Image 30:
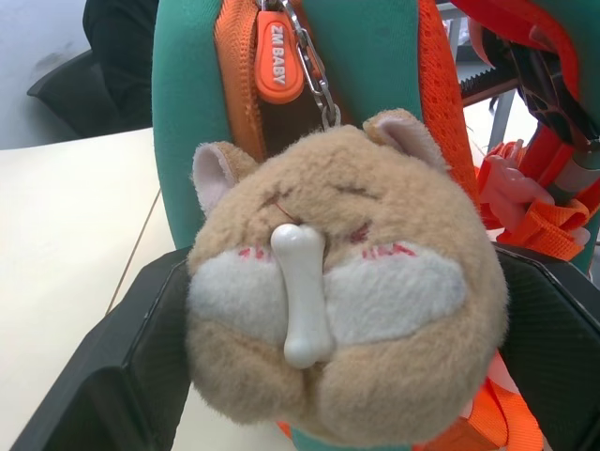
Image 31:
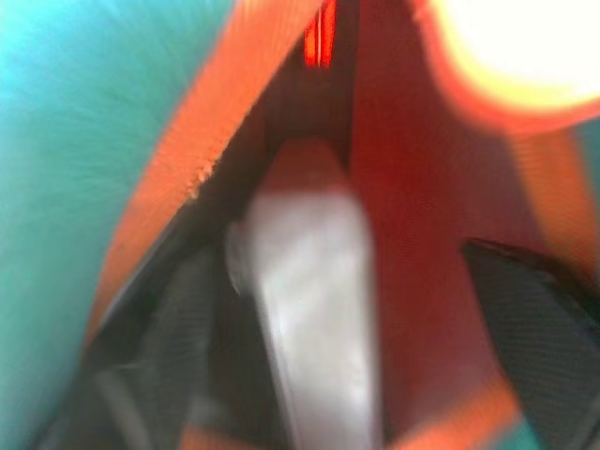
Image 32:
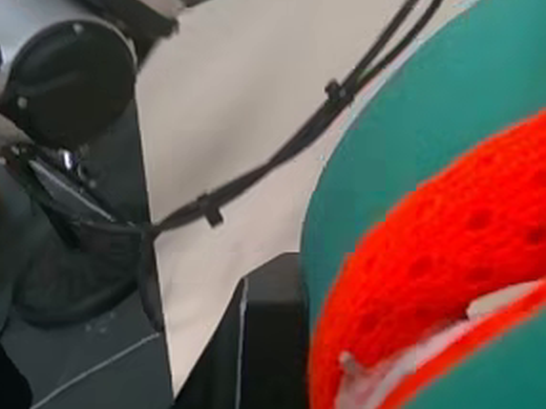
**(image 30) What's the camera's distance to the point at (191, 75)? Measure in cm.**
Maybe 10.3 cm.

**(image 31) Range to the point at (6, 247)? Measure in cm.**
Around 5.3 cm.

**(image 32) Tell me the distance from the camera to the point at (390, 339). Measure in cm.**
Maybe 6.1 cm.

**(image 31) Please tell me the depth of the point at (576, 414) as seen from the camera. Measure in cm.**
Depth: 6.4 cm.

